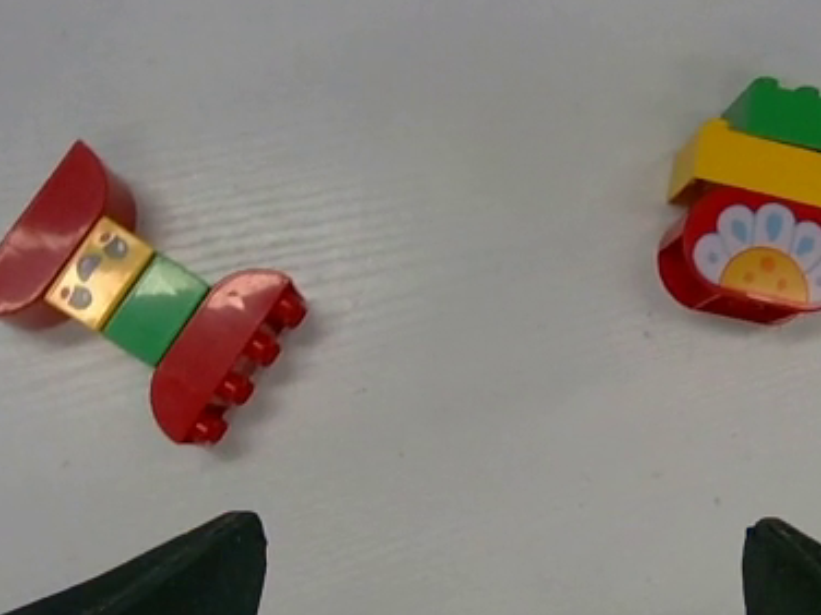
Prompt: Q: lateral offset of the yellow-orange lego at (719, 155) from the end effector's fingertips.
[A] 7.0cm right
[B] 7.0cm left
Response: A

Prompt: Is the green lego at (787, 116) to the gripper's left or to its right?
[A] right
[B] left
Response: A

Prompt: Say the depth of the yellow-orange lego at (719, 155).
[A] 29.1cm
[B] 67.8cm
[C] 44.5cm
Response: A

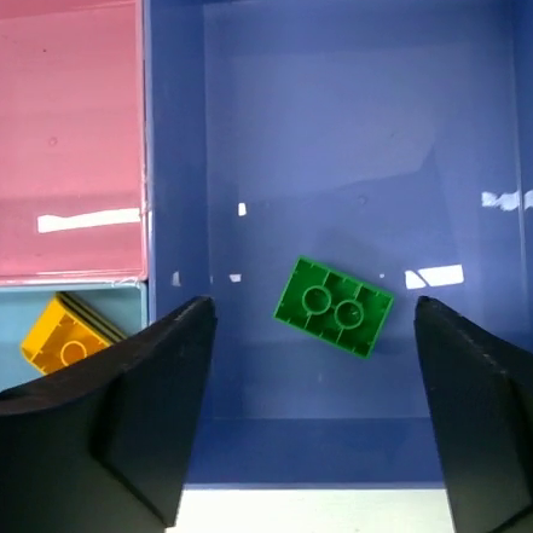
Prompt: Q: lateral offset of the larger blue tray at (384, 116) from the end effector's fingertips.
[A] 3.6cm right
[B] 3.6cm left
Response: A

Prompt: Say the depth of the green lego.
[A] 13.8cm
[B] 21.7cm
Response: B

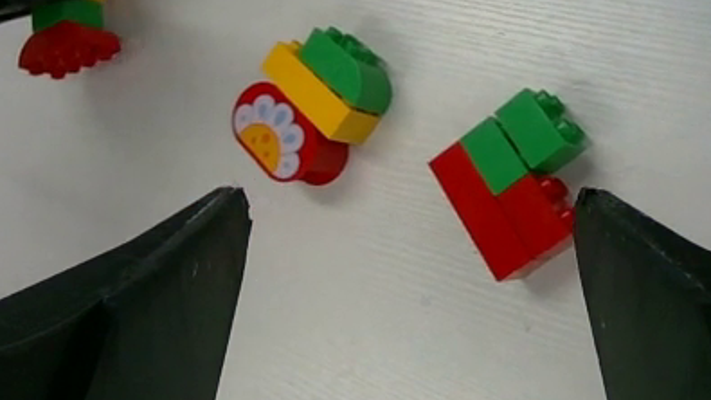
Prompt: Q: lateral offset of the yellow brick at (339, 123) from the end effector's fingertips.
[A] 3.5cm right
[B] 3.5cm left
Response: B

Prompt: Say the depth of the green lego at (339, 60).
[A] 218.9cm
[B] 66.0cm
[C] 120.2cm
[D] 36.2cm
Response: D

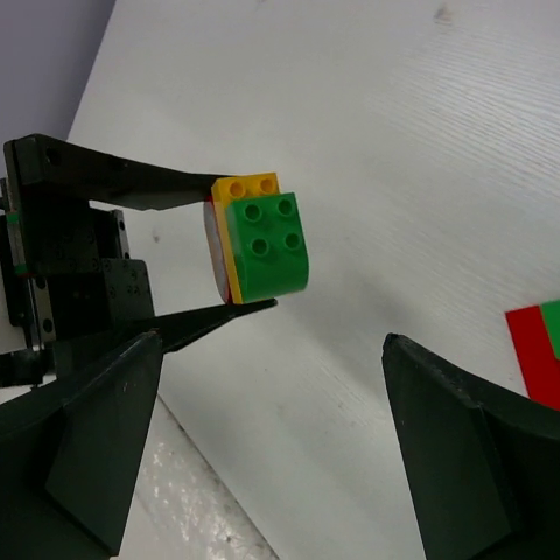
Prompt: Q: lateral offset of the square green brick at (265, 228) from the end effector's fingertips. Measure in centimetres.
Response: 0.3cm left

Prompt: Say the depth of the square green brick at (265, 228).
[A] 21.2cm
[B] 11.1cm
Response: A

